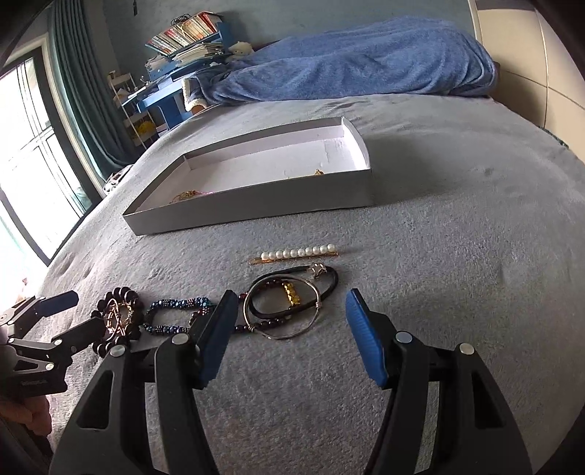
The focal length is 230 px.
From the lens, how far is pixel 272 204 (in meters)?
0.199

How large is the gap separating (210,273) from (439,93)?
0.913 metres

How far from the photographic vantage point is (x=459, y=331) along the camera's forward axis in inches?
3.79

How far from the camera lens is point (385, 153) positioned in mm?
267

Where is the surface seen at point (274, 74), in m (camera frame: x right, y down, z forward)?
(-0.063, -0.699, 0.764)

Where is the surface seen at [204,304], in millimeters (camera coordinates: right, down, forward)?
(-61, 46, 147)

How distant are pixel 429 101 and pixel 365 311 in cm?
70.8

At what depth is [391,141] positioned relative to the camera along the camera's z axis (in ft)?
0.964

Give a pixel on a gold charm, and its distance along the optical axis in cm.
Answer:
[293,298], 14.1 cm

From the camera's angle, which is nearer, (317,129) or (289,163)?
(289,163)

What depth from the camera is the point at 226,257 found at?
0.614ft

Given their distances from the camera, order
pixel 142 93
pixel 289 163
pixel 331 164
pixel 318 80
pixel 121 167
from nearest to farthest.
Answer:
1. pixel 331 164
2. pixel 289 163
3. pixel 318 80
4. pixel 142 93
5. pixel 121 167

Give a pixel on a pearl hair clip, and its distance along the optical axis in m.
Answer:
(298, 253), 0.166 m

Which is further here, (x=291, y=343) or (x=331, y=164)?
(x=331, y=164)

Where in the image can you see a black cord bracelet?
(329, 289)

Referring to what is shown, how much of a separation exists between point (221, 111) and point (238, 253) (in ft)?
2.843

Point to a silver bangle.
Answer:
(293,334)

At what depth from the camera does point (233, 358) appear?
4.75 inches

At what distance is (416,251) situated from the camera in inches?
5.76

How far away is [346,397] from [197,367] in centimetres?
7.5

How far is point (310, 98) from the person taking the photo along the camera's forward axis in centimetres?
75.0
